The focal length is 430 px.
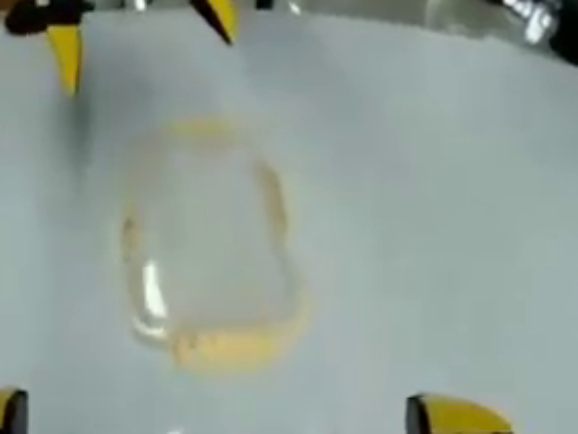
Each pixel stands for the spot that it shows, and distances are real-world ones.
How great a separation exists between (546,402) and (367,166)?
251mm

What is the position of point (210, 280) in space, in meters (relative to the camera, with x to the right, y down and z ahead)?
(-0.049, 0.040, 0.270)

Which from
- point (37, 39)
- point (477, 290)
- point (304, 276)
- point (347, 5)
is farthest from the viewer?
point (347, 5)

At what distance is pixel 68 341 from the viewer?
22.0cm

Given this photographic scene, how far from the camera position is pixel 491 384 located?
0.878 feet

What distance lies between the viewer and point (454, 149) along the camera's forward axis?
0.43 m

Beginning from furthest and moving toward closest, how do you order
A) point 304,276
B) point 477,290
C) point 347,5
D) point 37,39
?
point 347,5, point 37,39, point 477,290, point 304,276

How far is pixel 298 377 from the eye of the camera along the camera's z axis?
0.24 metres

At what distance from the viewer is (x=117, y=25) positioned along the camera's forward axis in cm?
45.4

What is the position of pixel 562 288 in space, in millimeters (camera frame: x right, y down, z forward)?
(261, 66, 344)

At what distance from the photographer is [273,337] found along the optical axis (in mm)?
256

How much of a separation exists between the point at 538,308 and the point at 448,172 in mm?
155

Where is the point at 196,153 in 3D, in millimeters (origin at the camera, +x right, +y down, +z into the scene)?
(-73, -51, 339)

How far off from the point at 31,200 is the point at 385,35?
51.8 cm

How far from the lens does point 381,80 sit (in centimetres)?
48.6

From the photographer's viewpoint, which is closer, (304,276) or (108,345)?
(108,345)

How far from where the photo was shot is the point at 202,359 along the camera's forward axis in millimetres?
236

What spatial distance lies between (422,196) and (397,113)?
0.12m

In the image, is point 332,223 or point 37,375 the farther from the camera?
point 332,223

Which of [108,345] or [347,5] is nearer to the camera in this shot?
[108,345]

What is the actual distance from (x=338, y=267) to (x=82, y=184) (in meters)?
0.20

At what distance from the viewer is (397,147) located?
1.335 feet

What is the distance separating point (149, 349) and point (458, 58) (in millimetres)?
601
